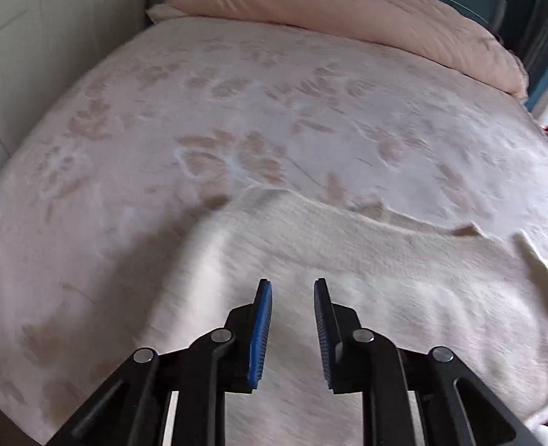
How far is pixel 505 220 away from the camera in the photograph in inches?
12.54

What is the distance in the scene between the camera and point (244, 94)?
38.5 centimetres

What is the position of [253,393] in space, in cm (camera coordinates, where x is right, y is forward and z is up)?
(-1.7, 16.7, -12.9)

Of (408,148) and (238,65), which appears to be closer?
(408,148)

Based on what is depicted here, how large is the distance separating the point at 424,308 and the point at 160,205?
0.291 meters

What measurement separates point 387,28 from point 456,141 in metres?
0.549

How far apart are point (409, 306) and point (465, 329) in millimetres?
80

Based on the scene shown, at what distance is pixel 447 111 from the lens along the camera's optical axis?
48.8 cm

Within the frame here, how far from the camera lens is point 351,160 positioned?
33.0cm

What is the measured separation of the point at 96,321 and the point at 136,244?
8.6 centimetres

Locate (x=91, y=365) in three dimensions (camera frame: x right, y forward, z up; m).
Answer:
(-0.162, 0.161, -0.123)

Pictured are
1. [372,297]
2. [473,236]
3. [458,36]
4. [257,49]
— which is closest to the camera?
[372,297]

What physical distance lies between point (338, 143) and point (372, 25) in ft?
2.153

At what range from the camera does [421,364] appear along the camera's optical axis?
62mm

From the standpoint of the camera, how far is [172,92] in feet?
1.204

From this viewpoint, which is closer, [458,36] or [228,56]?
[228,56]

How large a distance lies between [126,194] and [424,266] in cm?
33.8

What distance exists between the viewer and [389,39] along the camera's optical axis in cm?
67.5

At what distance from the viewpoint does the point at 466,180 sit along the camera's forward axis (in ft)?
1.156

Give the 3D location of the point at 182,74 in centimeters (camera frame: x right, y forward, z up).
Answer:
(-17.2, 40.2, 26.8)

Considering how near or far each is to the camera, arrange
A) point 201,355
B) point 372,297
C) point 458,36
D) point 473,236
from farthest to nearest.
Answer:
point 458,36 → point 473,236 → point 372,297 → point 201,355

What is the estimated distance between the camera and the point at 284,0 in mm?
585

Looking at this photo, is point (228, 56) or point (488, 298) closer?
point (488, 298)
